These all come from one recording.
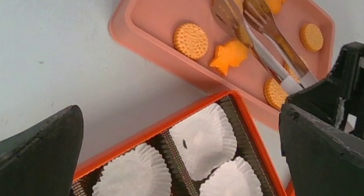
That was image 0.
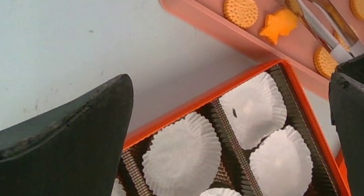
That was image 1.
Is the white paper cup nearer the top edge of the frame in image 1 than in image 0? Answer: Yes.
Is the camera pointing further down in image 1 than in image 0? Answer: Yes.
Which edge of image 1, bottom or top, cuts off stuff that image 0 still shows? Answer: Top.
